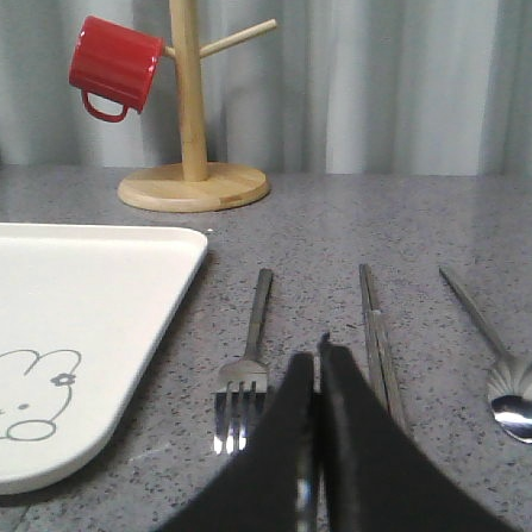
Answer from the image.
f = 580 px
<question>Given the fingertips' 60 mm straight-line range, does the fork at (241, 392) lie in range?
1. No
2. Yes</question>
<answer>1.</answer>
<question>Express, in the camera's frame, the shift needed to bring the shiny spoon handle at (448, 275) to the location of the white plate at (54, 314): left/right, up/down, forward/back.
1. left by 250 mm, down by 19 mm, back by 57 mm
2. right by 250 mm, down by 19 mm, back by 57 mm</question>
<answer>1.</answer>
